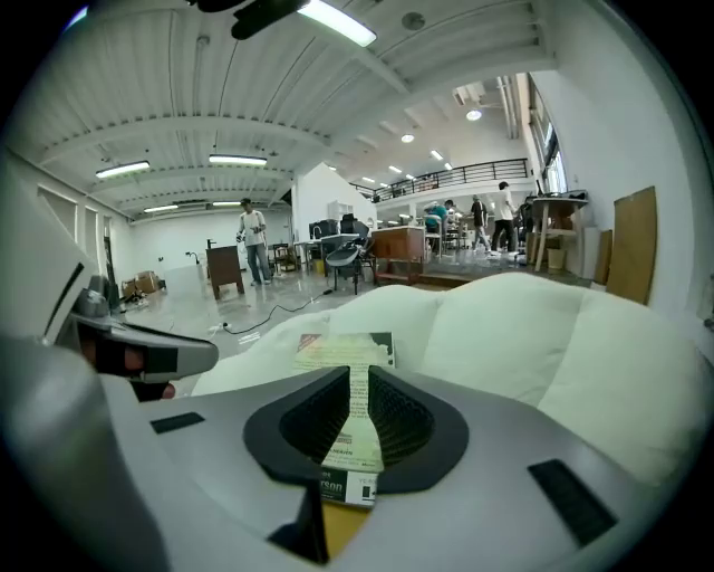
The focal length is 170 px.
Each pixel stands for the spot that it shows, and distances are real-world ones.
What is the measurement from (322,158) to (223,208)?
426.8 centimetres

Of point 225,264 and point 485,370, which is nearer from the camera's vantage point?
point 485,370

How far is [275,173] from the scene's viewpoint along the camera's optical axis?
391.8cm

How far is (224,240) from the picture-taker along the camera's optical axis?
5.07m

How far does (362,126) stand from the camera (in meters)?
2.26

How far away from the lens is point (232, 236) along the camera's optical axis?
5206 mm

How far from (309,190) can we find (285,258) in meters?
2.22

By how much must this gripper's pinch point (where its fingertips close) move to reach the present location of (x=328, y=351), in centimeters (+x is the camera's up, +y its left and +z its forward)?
(-6.3, 3.8, 16.4)

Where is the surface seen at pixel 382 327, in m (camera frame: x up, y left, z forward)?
(-0.084, -0.050, 0.302)

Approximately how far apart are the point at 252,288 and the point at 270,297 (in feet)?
3.02

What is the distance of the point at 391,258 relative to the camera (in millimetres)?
2111

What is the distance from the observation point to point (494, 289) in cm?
22.9

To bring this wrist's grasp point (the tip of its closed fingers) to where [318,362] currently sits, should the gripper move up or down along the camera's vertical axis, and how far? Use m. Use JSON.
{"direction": "down", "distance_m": 0.080}

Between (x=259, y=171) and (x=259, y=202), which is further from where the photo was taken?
(x=259, y=202)

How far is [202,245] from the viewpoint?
463.5cm

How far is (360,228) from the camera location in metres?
3.62

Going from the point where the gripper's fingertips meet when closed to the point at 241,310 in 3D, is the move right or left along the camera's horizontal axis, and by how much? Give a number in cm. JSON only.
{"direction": "left", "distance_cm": 128.4}

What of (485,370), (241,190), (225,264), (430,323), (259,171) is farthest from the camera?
(241,190)

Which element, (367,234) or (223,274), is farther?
(367,234)

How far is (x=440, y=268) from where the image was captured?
2.04 meters

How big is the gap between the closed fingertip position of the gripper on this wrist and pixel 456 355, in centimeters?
19.2

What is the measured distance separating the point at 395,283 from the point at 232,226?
241.27 inches

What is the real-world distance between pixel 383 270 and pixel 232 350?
2.15 m

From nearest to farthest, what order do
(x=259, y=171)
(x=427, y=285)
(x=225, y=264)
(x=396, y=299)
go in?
(x=396, y=299) < (x=427, y=285) < (x=225, y=264) < (x=259, y=171)

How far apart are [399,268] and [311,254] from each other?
2.75m

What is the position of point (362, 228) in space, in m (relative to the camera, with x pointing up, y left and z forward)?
(1.197, -0.155, 3.627)

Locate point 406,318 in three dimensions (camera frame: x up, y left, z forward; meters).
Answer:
(-0.066, -0.094, 0.294)
